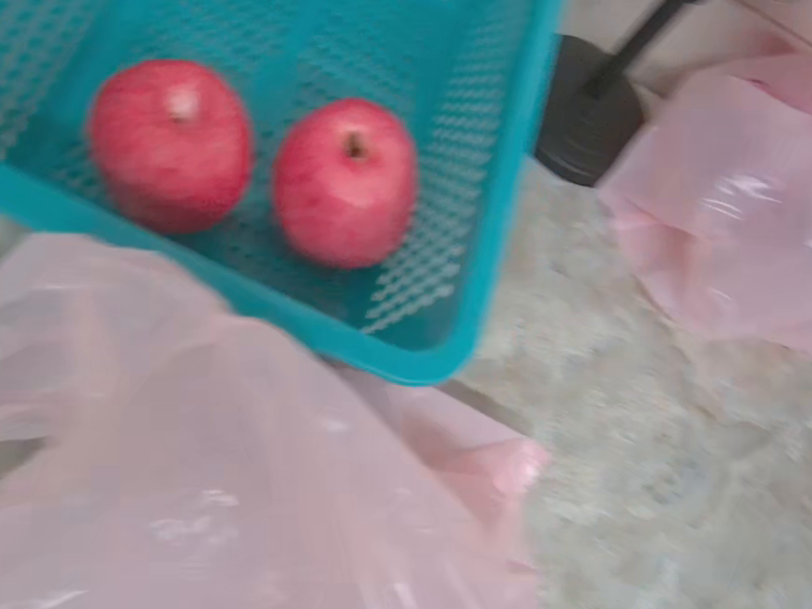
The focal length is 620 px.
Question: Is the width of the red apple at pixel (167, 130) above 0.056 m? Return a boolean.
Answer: True

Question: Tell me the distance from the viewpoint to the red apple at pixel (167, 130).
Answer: About 0.274 m

